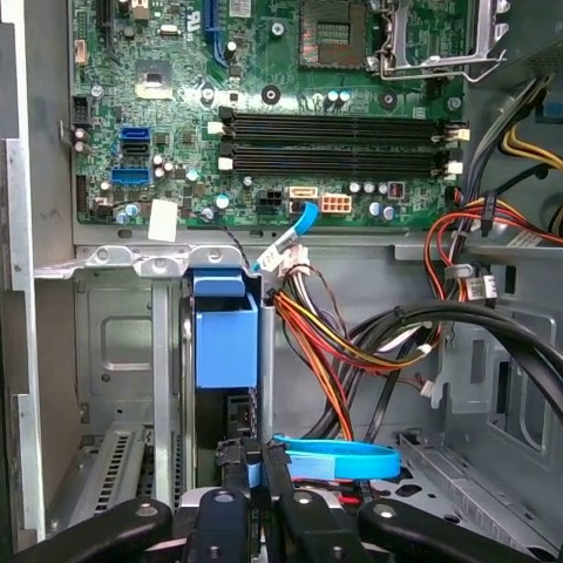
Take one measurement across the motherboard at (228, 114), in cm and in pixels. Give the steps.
Physical size ≈ 24.9 cm
Opposite edges: (72, 114), (462, 114)
Size in pixels = 462 − 72 = 390 px
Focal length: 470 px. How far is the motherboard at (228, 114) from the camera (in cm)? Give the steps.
Depth = focal length × physical size ÷ size in pixels = 470 × 24.9 ÷ 390 = 30.0 cm
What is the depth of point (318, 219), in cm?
30.2
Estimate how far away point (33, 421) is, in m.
0.146
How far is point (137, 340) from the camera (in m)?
0.315
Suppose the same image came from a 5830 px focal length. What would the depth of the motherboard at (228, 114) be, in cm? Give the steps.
Depth = focal length × physical size ÷ size in pixels = 5830 × 24.9 ÷ 390 = 372.2 cm
